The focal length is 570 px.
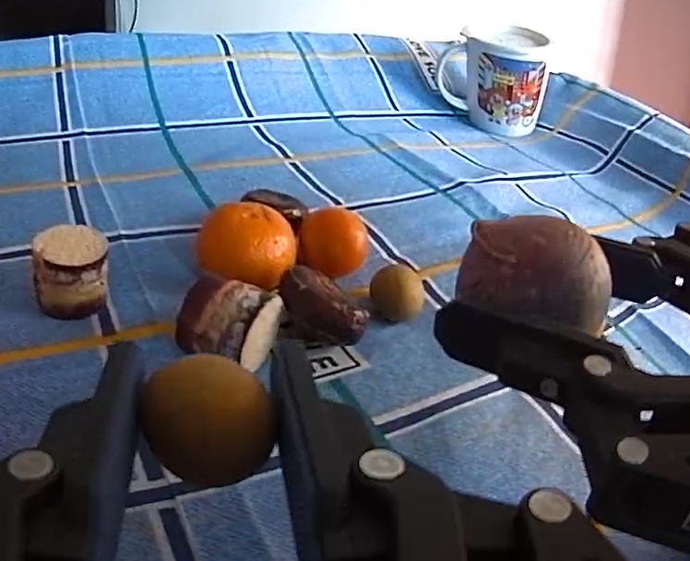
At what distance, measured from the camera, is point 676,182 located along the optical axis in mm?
444

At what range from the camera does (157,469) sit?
6.59 inches

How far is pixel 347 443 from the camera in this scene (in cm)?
9.2

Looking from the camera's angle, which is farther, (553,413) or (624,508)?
(553,413)

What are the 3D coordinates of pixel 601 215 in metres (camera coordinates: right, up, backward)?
(0.203, 0.044, -0.407)

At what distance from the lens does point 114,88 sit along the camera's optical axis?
1.361 feet

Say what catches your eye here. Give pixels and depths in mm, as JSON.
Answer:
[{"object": "printed mug", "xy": [505, 90], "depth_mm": 512}, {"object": "small round brown-yellow fruit", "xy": [209, 432], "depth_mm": 100}, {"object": "small yellow-brown fruit", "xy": [396, 293], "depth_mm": 252}]

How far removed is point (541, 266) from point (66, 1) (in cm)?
181.8

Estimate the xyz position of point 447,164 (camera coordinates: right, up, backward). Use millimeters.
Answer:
(84, 89, -438)

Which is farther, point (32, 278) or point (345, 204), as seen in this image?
point (345, 204)

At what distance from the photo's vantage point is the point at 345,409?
10.1 centimetres

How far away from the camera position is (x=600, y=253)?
0.512 feet

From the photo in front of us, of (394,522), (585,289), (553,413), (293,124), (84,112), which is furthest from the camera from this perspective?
(293,124)

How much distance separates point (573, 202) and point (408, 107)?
20.7 cm

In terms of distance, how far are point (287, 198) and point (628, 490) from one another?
0.788 ft

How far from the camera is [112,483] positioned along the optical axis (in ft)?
0.25

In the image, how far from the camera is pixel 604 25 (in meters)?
1.06

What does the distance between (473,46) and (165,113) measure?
29.9 cm
